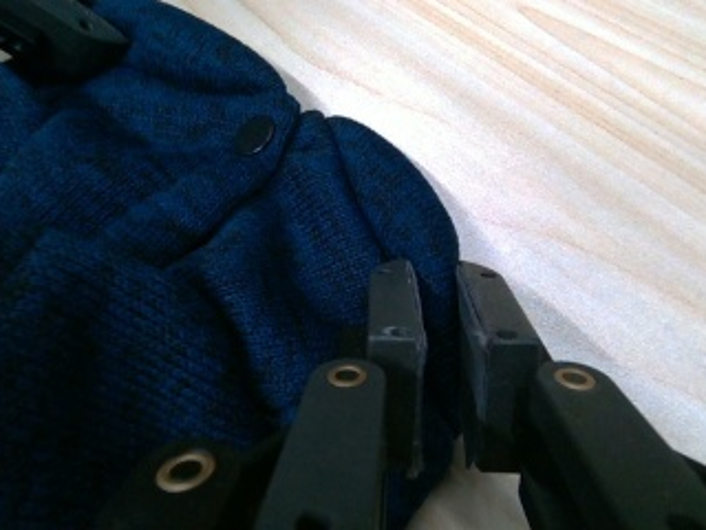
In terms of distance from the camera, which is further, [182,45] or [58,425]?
[182,45]

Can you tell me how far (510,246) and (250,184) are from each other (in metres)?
0.066

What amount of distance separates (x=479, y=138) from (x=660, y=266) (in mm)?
57

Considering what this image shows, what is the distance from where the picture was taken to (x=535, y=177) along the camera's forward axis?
12.6 centimetres

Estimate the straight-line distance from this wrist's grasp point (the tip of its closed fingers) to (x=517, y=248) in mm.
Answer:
29

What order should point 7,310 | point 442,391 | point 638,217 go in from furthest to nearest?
point 638,217, point 442,391, point 7,310

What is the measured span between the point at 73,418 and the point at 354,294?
0.050 metres

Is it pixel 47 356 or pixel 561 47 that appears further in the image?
pixel 561 47

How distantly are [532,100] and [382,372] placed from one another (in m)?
0.103

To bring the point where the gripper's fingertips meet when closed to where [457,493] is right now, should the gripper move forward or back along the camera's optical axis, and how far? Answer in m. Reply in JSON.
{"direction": "back", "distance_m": 0.024}

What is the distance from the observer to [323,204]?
0.104 metres

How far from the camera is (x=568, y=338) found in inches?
4.34

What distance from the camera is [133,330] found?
0.080 m

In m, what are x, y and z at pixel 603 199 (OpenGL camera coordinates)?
(0.065, 0.017, -0.121)

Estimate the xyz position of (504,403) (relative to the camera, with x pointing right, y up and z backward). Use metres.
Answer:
(0.023, -0.021, -0.072)

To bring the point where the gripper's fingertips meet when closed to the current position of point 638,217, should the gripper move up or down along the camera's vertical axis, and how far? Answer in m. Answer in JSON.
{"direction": "up", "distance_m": 0.019}

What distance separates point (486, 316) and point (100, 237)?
0.083 m

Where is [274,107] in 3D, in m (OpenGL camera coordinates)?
(-0.020, 0.040, -0.124)

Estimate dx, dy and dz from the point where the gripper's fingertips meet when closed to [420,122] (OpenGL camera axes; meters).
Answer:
(0.004, 0.048, -0.026)

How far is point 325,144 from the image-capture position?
113 mm

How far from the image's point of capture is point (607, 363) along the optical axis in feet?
0.350

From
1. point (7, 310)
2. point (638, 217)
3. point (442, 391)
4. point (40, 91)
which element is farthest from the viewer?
point (40, 91)

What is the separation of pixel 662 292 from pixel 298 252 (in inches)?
3.41

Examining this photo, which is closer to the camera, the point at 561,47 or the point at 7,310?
the point at 7,310

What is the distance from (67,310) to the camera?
74mm

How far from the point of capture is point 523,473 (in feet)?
0.237

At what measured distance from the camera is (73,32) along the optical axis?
13.1cm
